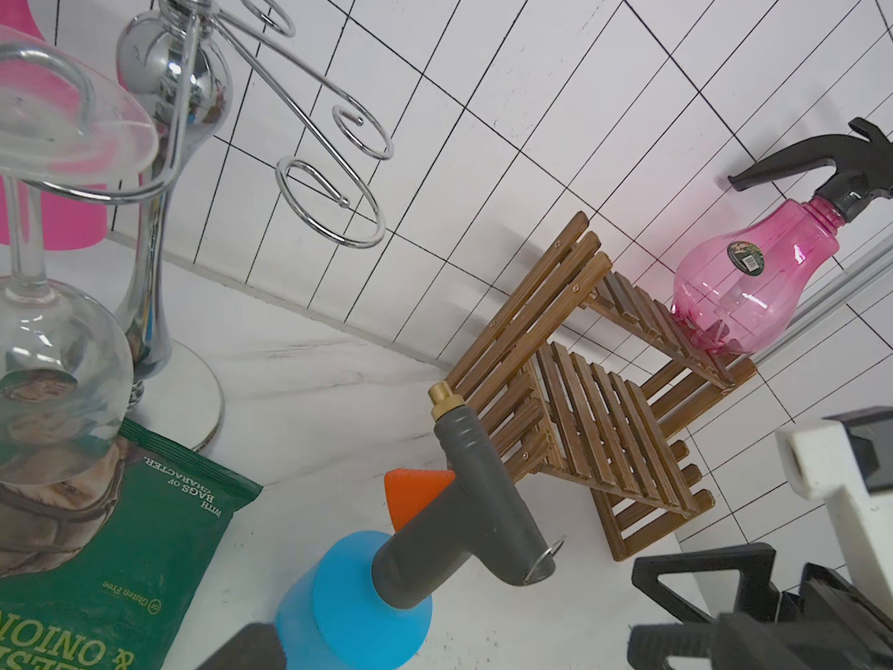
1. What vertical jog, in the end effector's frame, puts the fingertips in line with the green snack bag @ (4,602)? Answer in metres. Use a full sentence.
For the arm to point straight at the green snack bag @ (4,602), its up/down shift in the gripper's own frame is 0.106 m down.
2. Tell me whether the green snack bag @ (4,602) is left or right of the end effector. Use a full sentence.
To center on the green snack bag @ (4,602), the arm must translate left.
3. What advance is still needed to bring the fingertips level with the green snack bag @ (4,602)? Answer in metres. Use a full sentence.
The approach-axis offset between the TCP and the green snack bag @ (4,602) is 0.093 m.
